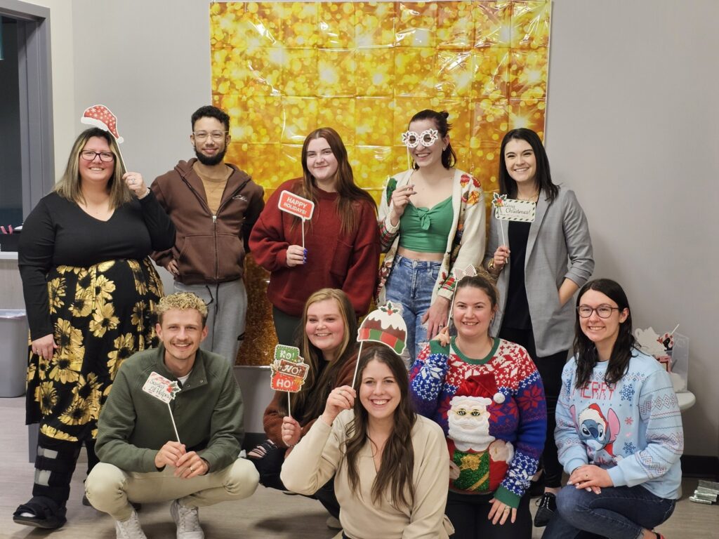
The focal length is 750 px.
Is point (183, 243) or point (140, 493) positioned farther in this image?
point (183, 243)

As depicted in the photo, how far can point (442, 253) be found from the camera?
2.96 meters

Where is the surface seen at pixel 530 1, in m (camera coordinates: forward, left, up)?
(3.27, -0.75, 1.18)

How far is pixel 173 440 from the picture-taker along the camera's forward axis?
2602 mm

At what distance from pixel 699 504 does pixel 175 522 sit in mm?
2094

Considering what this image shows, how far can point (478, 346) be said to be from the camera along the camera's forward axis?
2355mm

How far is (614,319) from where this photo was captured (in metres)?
2.32

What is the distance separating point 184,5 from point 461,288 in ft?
6.82

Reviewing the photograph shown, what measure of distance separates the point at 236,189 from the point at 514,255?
1.20m

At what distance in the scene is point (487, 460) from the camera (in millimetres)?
2312

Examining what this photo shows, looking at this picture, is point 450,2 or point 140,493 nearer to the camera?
point 140,493

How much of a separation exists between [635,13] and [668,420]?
1.89m

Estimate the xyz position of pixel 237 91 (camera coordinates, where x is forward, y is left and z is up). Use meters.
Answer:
(3.49, 0.57, 0.83)

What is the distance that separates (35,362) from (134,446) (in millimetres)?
549

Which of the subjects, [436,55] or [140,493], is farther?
[436,55]

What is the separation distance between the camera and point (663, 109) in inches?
129

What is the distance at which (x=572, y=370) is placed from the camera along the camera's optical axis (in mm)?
2428

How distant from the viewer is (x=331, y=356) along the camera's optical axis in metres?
2.58

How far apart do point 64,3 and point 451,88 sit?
1.89 m

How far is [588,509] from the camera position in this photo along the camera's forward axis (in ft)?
7.35

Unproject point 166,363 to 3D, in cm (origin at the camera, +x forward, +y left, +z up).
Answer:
(261, 68, -33)
